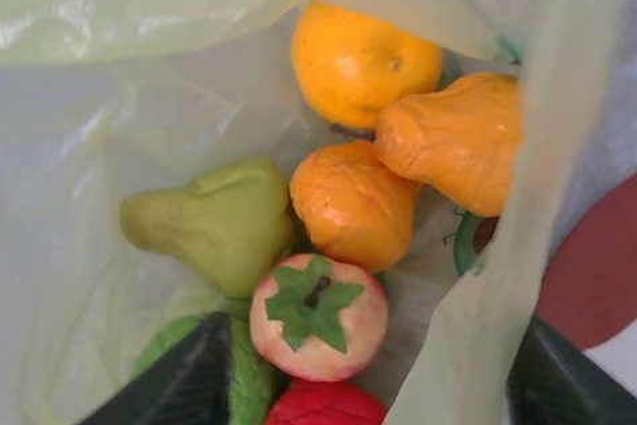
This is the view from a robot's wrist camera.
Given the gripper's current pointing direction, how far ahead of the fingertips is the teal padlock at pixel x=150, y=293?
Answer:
There isn't a teal padlock in this view.
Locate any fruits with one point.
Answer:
x=352, y=203
